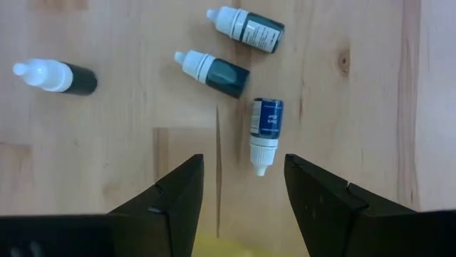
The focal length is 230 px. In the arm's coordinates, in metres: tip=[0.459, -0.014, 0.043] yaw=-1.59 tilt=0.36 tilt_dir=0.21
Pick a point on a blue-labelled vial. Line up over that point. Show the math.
Blue-labelled vial: at (265, 132)
Spot straight below the gripper: (248, 156)
Offset right in the image ≈ 0.010 m
Offset up in the image ≈ 0.015 m
Image right, in the arm's axes = (cos(yaw), sin(yaw)) = (cos(-1.59), sin(-1.59)) = (-0.019, -1.000)
Image up, in the arm's axes = (-sin(yaw), cos(yaw)) = (1.000, -0.019)
Move = offset right * image right + offset up * image up = 0.010 * (-0.019, -1.000) + 0.015 * (1.000, -0.019) = (0.015, -0.010) m
Goal = tip + move = (0.459, -0.014) + (0.015, -0.010) = (0.474, -0.024) m
Length of the move = sqrt(0.015^2 + (-0.010)^2) = 0.018 m
Lined up before moving (within 0.02 m)? 0.018 < 0.02, so yes
